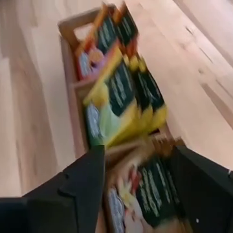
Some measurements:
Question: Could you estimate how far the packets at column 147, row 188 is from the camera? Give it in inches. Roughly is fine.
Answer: 6 inches from the camera.

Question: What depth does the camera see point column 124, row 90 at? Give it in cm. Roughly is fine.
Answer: Around 16 centimeters.

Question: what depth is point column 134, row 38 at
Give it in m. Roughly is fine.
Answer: Roughly 0.20 meters.

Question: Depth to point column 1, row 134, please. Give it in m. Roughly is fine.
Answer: Roughly 0.26 meters.

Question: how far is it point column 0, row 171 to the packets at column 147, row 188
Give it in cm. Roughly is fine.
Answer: Close to 18 centimeters.

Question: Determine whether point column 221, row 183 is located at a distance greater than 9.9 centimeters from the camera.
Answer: nope

